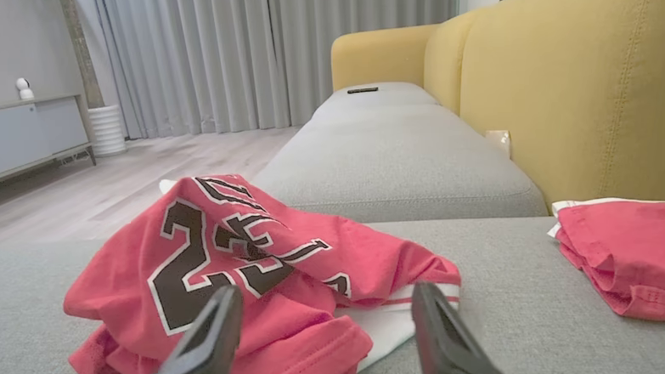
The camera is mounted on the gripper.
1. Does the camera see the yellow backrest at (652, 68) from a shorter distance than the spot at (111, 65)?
yep
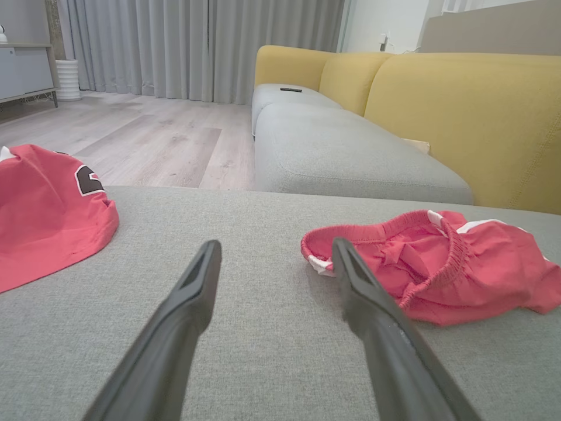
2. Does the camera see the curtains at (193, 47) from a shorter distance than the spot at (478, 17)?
nope
